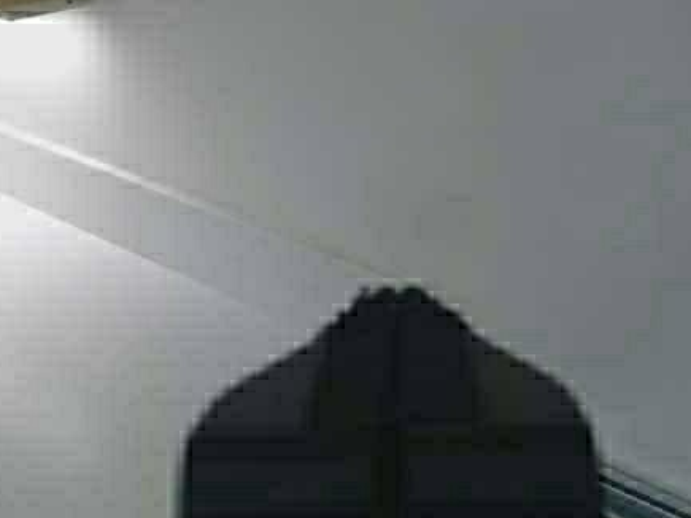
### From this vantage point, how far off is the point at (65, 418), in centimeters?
~95.3 cm.

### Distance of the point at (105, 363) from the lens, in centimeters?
~104.3 cm.

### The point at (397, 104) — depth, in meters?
~0.919 m.

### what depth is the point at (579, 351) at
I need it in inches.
~34.8 in.

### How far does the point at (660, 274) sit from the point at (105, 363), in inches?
~21.8 in.

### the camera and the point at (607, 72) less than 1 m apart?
Yes.

